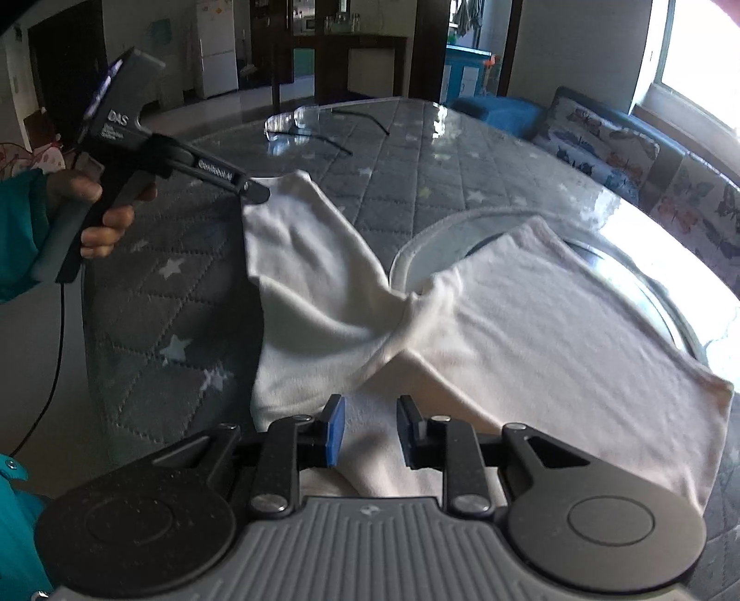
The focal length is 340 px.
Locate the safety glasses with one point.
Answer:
[296,123]

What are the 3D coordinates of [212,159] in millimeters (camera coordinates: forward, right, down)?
(216, -118, -120)

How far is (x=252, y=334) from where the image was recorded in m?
0.217

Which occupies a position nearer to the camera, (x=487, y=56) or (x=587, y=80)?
(x=587, y=80)

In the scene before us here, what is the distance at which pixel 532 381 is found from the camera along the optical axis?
20.4 centimetres

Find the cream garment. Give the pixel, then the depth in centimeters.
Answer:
[531, 333], 23.1 centimeters

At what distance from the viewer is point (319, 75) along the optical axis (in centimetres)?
262.9

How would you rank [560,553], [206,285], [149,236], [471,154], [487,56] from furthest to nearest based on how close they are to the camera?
[487,56] → [471,154] → [149,236] → [206,285] → [560,553]

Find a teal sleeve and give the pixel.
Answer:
[20, 230]

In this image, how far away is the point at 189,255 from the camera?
26.9 cm

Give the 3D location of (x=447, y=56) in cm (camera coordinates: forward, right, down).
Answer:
(242.7, 70.6, -244.5)

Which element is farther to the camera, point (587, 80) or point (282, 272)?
point (587, 80)

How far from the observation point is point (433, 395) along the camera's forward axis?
0.163 m

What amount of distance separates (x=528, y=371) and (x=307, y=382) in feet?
0.464

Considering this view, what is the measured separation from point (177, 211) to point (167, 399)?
0.234m

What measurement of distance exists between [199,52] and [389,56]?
252.7 centimetres

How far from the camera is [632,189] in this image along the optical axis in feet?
3.869

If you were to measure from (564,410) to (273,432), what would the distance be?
7.29 inches

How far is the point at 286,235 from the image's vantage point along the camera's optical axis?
28.3cm

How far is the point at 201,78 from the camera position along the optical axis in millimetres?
3060
